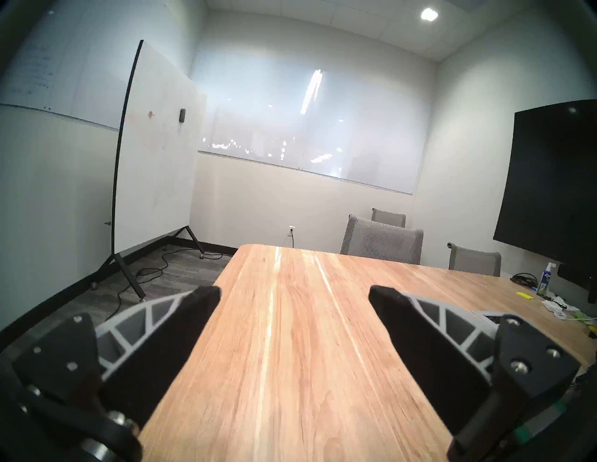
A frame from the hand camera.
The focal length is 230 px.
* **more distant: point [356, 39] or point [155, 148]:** point [356, 39]
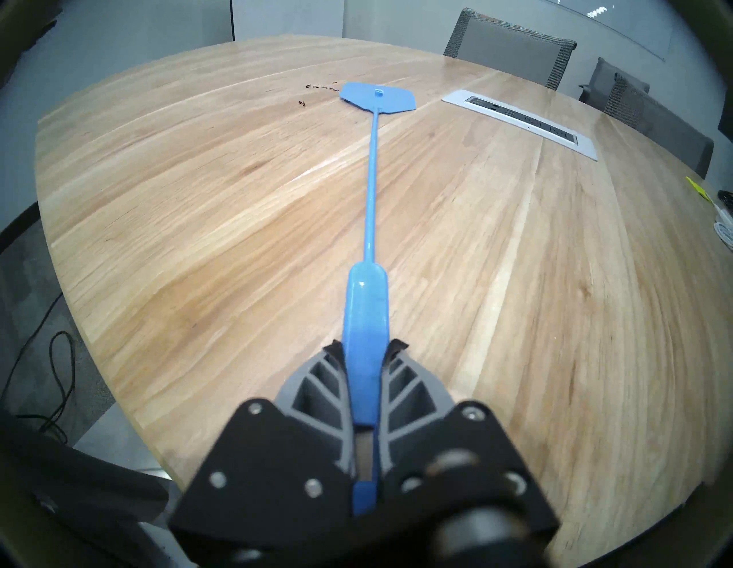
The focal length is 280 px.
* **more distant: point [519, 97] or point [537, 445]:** point [519, 97]
